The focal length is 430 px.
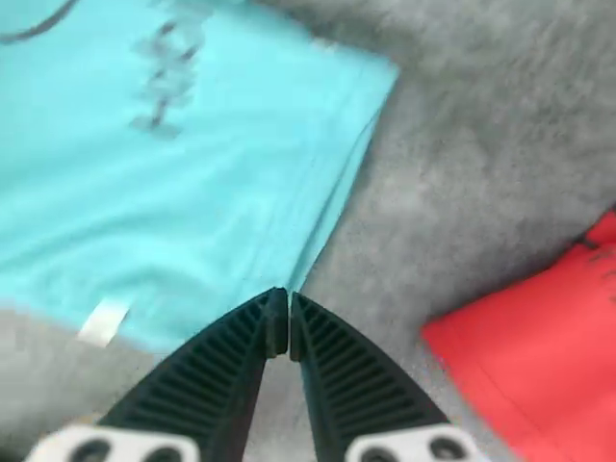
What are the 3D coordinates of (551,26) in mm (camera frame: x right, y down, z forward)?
(90, -79, 166)

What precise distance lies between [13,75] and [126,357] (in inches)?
5.79

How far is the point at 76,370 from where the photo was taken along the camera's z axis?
9.45 inches

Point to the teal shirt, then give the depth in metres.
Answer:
(172, 173), 0.181 metres

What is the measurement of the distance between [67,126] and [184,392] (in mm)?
130

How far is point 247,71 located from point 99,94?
58mm

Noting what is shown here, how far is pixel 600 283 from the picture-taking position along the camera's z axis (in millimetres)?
186

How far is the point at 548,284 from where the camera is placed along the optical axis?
0.637 feet

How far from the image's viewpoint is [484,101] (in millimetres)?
178

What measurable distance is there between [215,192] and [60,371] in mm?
146

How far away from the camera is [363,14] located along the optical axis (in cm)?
16.5

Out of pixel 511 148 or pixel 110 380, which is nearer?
pixel 511 148

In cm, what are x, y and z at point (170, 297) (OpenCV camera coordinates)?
(-7.2, 3.3, 21.3)

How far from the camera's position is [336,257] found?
8.25 inches

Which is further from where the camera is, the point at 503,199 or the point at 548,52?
the point at 503,199

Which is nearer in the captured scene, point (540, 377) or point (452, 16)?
point (452, 16)

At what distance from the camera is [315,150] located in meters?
0.176

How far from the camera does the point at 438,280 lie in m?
0.214

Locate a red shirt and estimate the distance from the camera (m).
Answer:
(538, 356), 0.205 m
